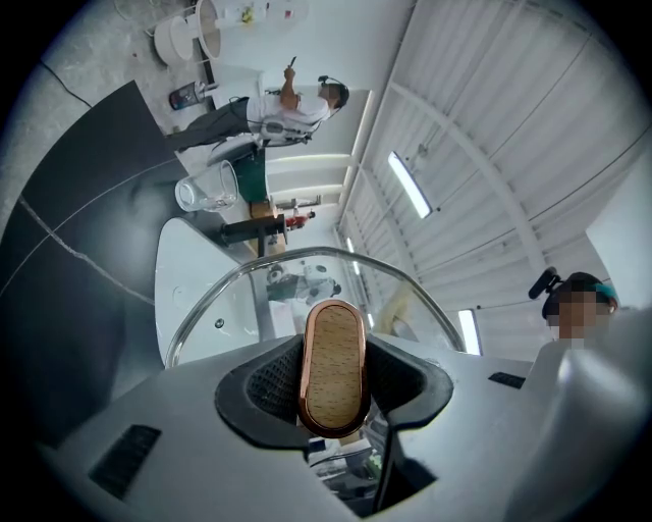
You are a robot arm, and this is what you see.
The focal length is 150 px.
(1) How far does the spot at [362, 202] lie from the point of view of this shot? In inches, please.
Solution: 159.5 inches.
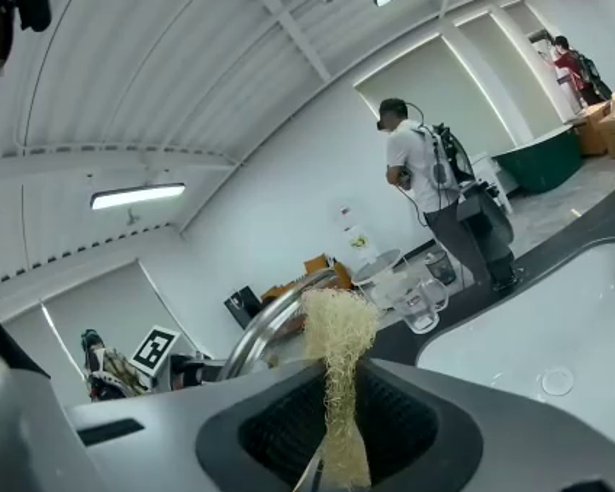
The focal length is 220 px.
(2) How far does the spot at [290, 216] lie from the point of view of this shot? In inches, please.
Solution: 132.8 inches.
